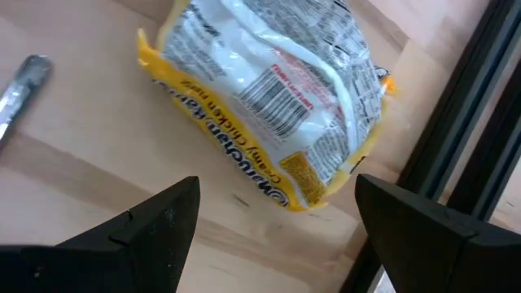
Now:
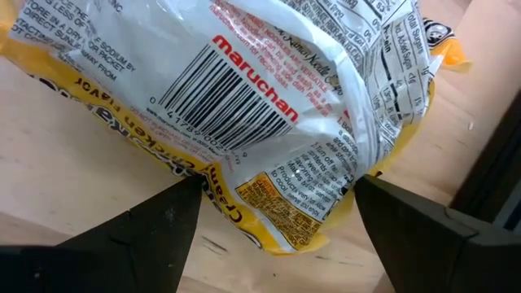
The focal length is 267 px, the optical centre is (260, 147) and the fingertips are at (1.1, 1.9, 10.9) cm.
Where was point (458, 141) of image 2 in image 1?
[401, 135]
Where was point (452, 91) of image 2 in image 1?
[395, 103]
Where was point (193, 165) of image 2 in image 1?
[245, 142]
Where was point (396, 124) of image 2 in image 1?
[366, 125]
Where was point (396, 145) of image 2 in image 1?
[368, 138]
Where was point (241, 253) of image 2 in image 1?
[259, 209]
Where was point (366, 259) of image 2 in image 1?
[343, 218]
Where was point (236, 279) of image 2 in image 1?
[254, 228]
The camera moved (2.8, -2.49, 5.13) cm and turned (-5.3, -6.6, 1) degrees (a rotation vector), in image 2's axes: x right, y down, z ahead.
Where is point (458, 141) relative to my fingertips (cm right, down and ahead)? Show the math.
Same point in image 1: (401, 135)
Lens distortion: small
Corrected for the turn = (401, 135) rotated by (5.3, 6.6, -1) degrees = (444, 105)
Parallax in y = 105 - 141 = -36 px
Pixels from centre = 105 - 147 = -42 px
Depth = (focal length * move down - pixels from centre * move ahead) / parallax = (267 * (-2.49) - (-42) * 5.13) / (-36) = (-664.83 - (-215.46)) / (-36) = -449.37 / (-36) = 12.5 cm
Right of the camera = (x - centre x) * depth / focal length = (458 - 260) * 12.5 / 267 = 9.3 cm
Down from the camera = (y - centre y) * depth / focal length = (141 - 147) * 12.5 / 267 = -0.3 cm
Offset = (right, down, depth) - fingertips = (9.3, -0.3, 12.5) - (1.1, 1.9, 10.9) = (8.2, -2.2, 1.6) cm
Between the fingers? no
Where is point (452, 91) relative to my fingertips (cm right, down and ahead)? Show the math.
Same point in image 1: (395, 103)
Lens distortion: small
Corrected for the turn = (395, 103) rotated by (5.3, 6.6, -1) degrees = (439, 70)
Parallax in y = 70 - 91 = -21 px
Pixels from centre = 70 - 147 = -77 px
Depth = (focal length * move down - pixels from centre * move ahead) / parallax = (267 * (-2.49) - (-77) * 5.13) / (-21) = (-664.83 - (-395.01)) / (-21) = -269.82 / (-21) = 12.8 cm
Right of the camera = (x - centre x) * depth / focal length = (452 - 260) * 12.8 / 267 = 9.2 cm
Down from the camera = (y - centre y) * depth / focal length = (91 - 147) * 12.8 / 267 = -2.7 cm
Offset = (right, down, depth) - fingertips = (9.2, -2.7, 12.8) - (1.1, 1.9, 10.9) = (8.1, -4.6, 1.9) cm
Between the fingers? no
